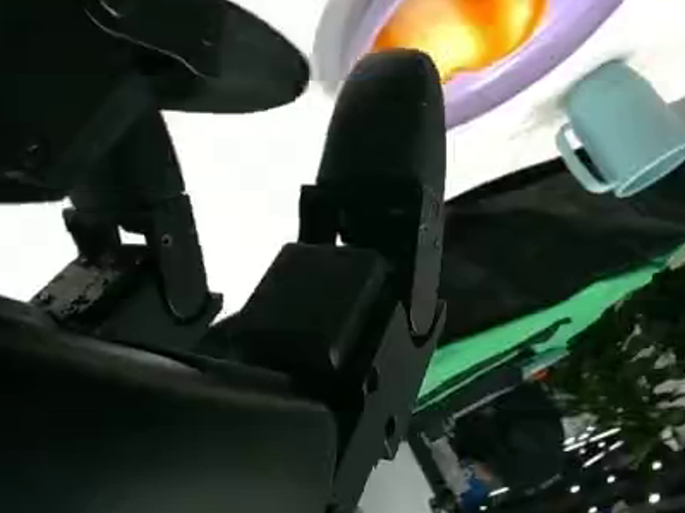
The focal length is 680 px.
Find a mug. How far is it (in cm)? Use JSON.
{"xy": [630, 132], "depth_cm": 54.0}
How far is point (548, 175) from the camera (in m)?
1.102
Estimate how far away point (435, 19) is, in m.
0.313
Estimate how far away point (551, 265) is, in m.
1.054
